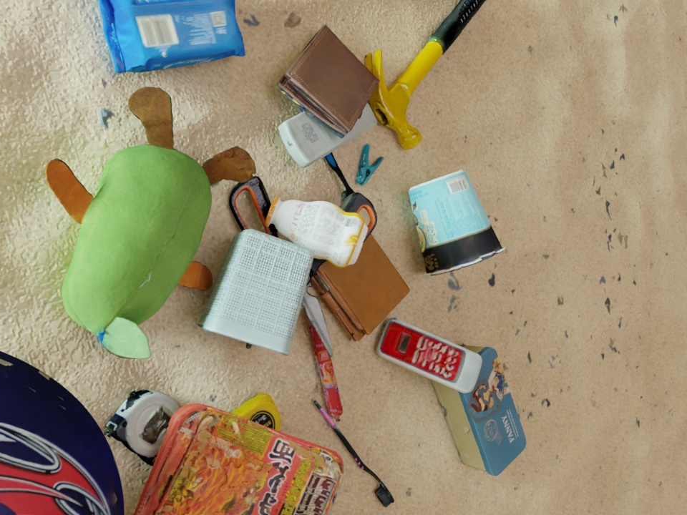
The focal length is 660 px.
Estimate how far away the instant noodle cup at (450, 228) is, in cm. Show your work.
Opposite edges: (436, 178), (467, 266)
Physical size: about 12.5 cm
Size in the image = sqrt((467 - 436)^2 + (266 - 178)^2) = 93 px
Distance from the camera = focal length * physical size / size in the image = 660 * 12.5 / 93 = 88.7 cm
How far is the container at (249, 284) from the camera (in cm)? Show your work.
Opposite edges: (279, 238), (243, 342)
Physical size: about 11.6 cm
Size in the image = sqrt((279 - 243)^2 + (342 - 238)^2) = 110 px
Distance from the camera = focal length * physical size / size in the image = 660 * 11.6 / 110 = 69.6 cm
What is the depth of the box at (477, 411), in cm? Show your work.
Opposite edges: (465, 346), (508, 464)
Physical size: about 17.7 cm
Size in the image = sqrt((508 - 465)^2 + (464 - 346)^2) = 126 px
Distance from the camera = focal length * physical size / size in the image = 660 * 17.7 / 126 = 92.7 cm
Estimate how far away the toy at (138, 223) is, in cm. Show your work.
Opposite edges: (241, 147), (85, 329)
Physical size: about 23.3 cm
Size in the image = sqrt((241 - 85)^2 + (329 - 147)^2) = 240 px
Distance from the camera = focal length * physical size / size in the image = 660 * 23.3 / 240 = 64.1 cm
